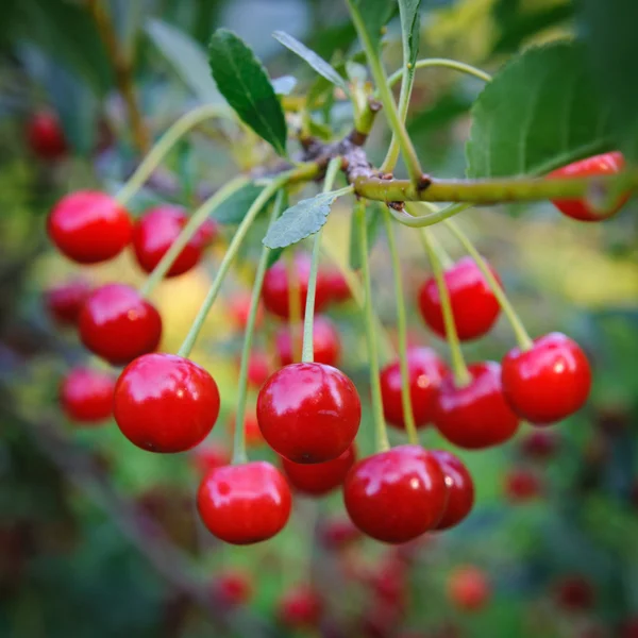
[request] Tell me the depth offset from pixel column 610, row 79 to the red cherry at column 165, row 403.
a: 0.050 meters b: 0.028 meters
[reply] a
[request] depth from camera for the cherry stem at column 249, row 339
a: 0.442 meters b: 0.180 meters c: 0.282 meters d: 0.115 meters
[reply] b
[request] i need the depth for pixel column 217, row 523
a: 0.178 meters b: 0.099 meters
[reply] a
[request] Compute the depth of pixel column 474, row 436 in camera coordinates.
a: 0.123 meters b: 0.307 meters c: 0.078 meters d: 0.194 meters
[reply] d
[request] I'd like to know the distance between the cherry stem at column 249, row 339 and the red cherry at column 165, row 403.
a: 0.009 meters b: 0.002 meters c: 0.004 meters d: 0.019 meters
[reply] d
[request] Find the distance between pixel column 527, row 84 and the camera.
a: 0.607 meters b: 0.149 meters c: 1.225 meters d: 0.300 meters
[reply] b
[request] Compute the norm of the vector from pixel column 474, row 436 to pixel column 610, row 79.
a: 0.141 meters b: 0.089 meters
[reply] b
